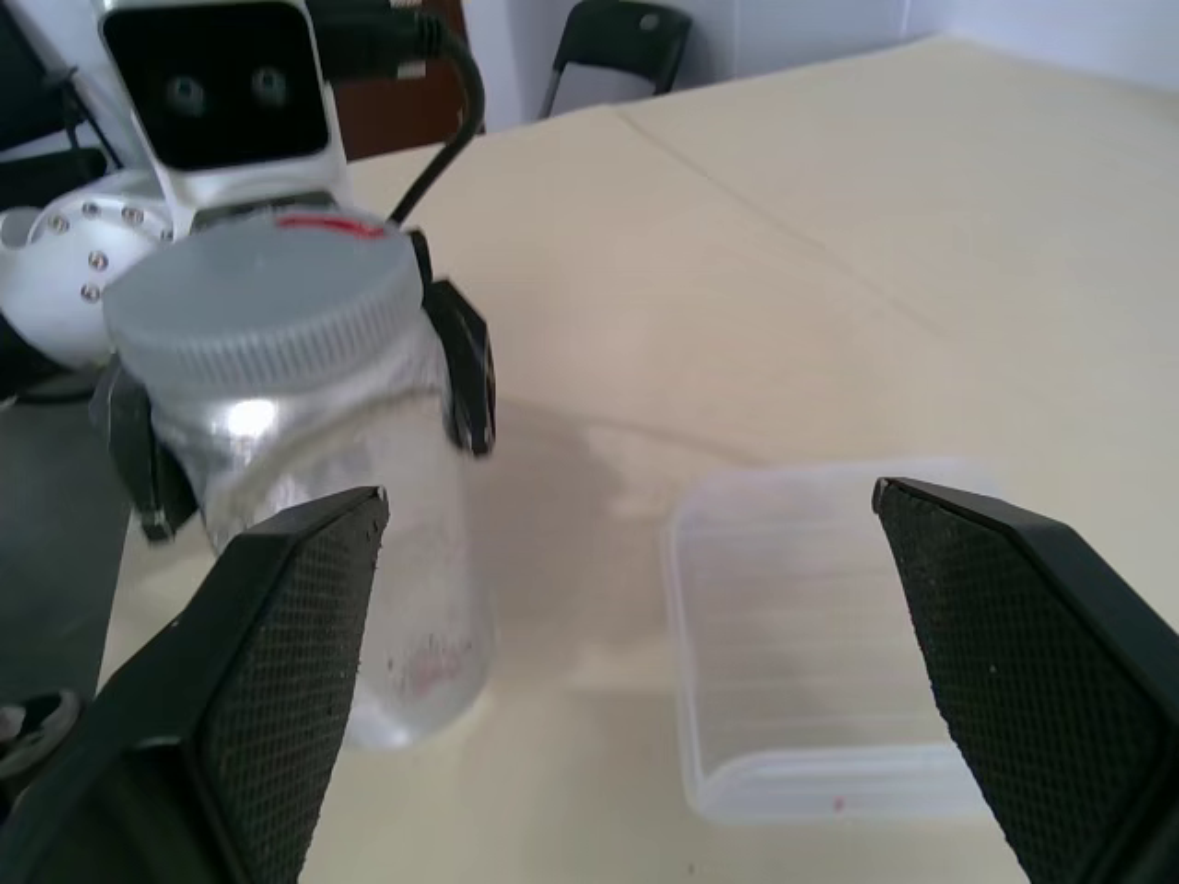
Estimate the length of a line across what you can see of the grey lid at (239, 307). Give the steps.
Physical size ≈ 5.0 cm
Opposite edges: (109, 329), (419, 277)
Size in the image = √((419 - 109)² + (329 - 277)²) = 314 px
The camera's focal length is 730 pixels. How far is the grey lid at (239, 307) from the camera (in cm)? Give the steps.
Distance = focal length × physical size / size in the image = 730 × 5.0 / 314 = 11.6 cm
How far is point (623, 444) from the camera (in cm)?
32.2
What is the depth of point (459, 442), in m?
0.147
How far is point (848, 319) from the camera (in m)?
0.377
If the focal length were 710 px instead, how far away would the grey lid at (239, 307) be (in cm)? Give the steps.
Distance = focal length × physical size / size in the image = 710 × 5.0 / 314 = 11.3 cm
